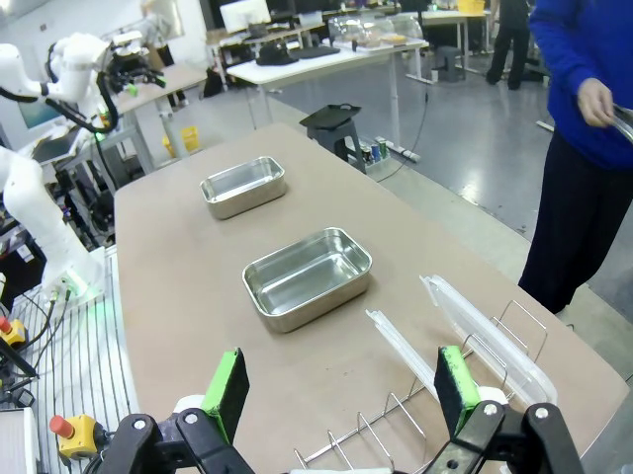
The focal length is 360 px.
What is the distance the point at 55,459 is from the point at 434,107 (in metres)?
3.762

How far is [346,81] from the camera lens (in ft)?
13.752

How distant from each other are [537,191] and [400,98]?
2.034 meters

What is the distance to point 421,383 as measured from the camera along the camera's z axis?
0.426 metres

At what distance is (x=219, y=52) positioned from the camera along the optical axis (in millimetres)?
3909

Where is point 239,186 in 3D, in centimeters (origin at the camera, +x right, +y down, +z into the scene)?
(-18.9, -14.6, 86.0)

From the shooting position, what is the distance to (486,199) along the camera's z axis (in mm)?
2069

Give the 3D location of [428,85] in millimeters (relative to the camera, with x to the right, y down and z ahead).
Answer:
(1330, -1905, 3831)

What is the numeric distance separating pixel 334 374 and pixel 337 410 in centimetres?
5.3

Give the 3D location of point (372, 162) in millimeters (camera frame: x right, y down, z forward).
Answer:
(413, -619, 2597)

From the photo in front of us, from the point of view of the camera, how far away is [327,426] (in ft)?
1.331

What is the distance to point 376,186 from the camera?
0.777 metres

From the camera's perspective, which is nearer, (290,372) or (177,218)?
(290,372)

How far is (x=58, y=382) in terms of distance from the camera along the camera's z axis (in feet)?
2.131

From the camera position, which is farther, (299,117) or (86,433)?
(299,117)

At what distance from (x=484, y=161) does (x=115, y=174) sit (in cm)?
271.6

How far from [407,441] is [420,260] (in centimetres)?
31.1

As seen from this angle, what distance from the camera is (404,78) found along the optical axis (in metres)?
4.124

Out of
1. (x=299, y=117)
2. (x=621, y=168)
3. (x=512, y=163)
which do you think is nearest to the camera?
(x=621, y=168)

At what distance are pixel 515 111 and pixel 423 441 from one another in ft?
11.971

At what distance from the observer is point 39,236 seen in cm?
72.6

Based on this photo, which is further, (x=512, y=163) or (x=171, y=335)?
(x=512, y=163)

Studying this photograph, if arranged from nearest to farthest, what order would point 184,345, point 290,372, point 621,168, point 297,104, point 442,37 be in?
point 290,372 < point 184,345 < point 621,168 < point 297,104 < point 442,37
